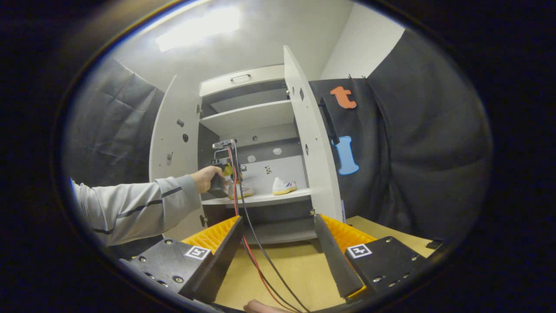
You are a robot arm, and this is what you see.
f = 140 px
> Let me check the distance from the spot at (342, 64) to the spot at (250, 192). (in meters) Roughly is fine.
1.98 m
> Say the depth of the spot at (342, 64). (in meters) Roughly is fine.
1.28 m
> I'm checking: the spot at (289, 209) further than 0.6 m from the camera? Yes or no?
yes
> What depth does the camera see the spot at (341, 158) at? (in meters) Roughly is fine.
0.96 m
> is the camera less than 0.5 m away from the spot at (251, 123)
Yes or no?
no
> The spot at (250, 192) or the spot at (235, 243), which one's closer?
the spot at (235, 243)
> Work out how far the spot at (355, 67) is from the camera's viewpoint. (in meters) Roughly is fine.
1.07 m
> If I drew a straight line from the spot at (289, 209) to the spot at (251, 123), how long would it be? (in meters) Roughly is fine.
0.60 m
